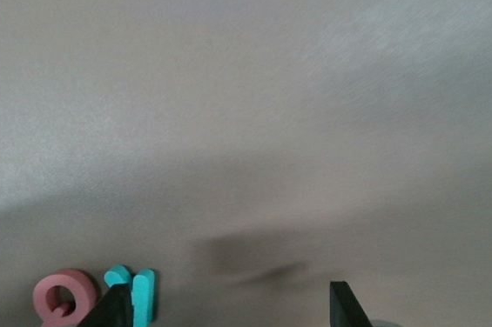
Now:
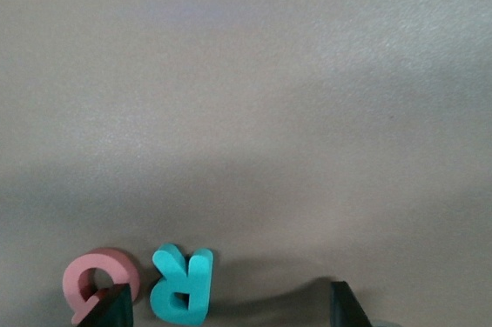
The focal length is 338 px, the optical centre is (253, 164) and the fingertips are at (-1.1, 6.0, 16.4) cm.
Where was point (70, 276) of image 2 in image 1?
[39, 292]
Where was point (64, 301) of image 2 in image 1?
[34, 312]
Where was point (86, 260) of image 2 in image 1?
[52, 279]
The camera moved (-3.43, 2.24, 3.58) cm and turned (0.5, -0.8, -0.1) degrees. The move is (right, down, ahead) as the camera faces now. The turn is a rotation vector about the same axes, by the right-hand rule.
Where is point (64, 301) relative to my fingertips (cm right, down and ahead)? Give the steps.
Same point in image 1: (34, 312)
Lens distortion: small
With the camera's turn undone = (34, 312) rotated by (-0.5, 0.8, 0.1) degrees = (40, 314)
Parallax in x = 40 - 64 = -24 px
Pixels from centre = 40 - 253 = -213 px
Depth = (focal length * move right - pixels from centre * move ahead) / parallax = (338 * (-3.43) - (-213) * 3.58) / (-24) = (-1159.34 - (-762.54)) / (-24) = -396.8 / (-24) = 16.5 cm
Right of the camera = (x - centre x) * depth / focal length = (64 - 253) * 16.5 / 338 = -9.2 cm
Down from the camera = (y - centre y) * depth / focal length = (301 - 164) * 16.5 / 338 = 6.7 cm
From the fingertips = (right, down, depth) - fingertips = (-9.2, 6.7, 16.5) - (-1.1, 6.0, 16.4) = (-8.1, 0.7, 0.1) cm
Would the fingertips close on that exact spot? no
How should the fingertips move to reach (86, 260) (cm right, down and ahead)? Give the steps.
Same point in image 1: (52, 279)
Lens distortion: small, but there's too little parallax to triangulate reliably
Depth by eye: about 15.2 cm
Right of the camera = (x - centre x) * depth / focal length = (86 - 253) * 15.2 / 338 = -7.5 cm
Down from the camera = (y - centre y) * depth / focal length = (260 - 164) * 15.2 / 338 = 4.3 cm
From the fingertips = (right, down, depth) - fingertips = (-7.5, 4.3, 15.2) - (-1.1, 6.0, 16.4) = (-6.4, -1.7, -1.2) cm
Would the fingertips close on that exact spot? no
